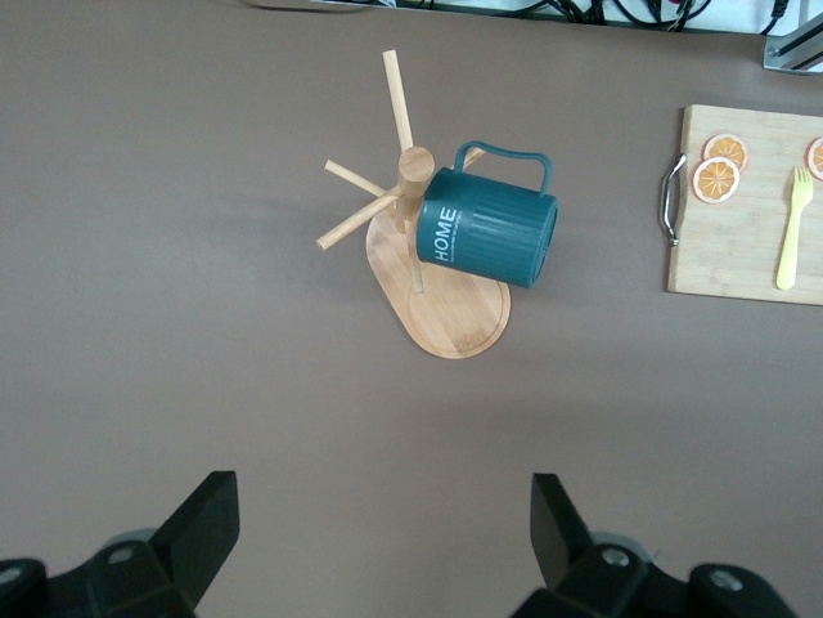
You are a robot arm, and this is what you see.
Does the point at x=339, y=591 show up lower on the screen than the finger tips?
Yes.
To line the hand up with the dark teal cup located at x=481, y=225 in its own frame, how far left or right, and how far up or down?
Move 5.5 cm right and 10.7 cm up.
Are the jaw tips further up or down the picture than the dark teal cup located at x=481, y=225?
In the picture, the jaw tips appear further down.
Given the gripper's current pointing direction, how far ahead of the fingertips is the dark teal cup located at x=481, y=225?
The dark teal cup located at x=481, y=225: 18.9 cm.
